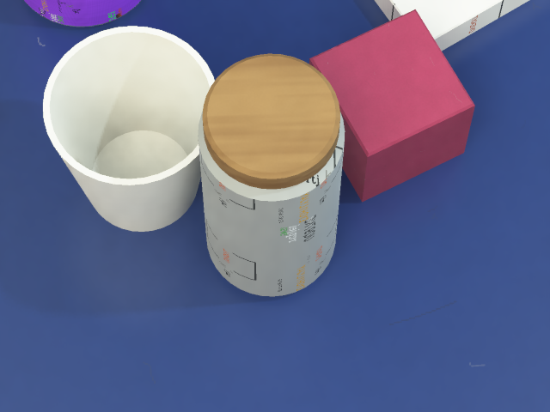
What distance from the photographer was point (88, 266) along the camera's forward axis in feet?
3.036

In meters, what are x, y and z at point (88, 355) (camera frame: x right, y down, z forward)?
(-0.088, 0.071, 0.908)

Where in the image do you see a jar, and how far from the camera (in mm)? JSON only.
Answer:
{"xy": [271, 173], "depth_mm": 786}

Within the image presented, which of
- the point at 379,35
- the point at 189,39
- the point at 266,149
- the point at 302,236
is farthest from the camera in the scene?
the point at 189,39

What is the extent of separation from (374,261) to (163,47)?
0.147m

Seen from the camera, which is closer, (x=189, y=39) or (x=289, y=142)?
(x=289, y=142)

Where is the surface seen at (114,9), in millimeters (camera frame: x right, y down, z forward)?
(-80, -98, 961)

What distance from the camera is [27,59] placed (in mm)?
967

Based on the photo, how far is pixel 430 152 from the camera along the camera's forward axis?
36.33 inches

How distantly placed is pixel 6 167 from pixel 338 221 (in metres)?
0.165

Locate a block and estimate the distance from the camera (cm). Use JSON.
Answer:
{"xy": [395, 104], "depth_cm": 89.5}

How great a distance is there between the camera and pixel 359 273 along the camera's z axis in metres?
0.924

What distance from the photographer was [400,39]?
0.908 m

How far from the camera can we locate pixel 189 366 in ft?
2.974

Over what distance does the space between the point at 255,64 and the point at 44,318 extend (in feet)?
0.617

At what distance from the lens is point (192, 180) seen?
887mm

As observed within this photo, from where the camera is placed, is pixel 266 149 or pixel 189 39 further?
pixel 189 39

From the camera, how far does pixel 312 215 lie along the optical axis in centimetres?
83.2

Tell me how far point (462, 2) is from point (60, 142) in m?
0.224
